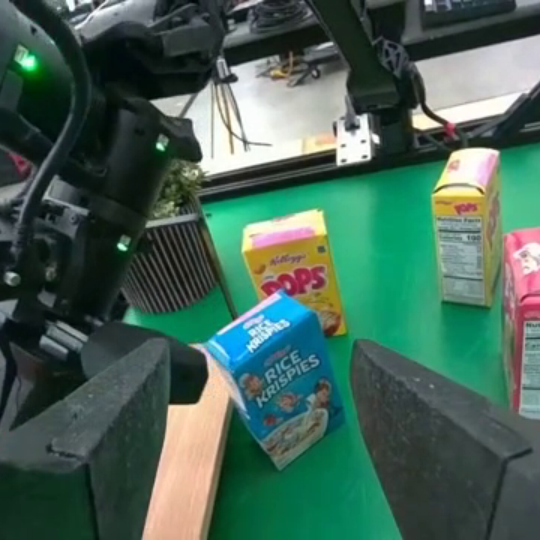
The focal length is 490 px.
Estimate, in the real 3D scene, the distance from the yellow box near 468,186 to the blue cereal box near 267,350. (Unit: mm) -> approx. 215 mm
In terms of depth, which comes first from the camera: the yellow box near 468,186 or the potted plant near 174,272? -> the yellow box
How wide is the blue cereal box near 267,350 from the gripper's point of view, in mm? -> approx. 77 mm
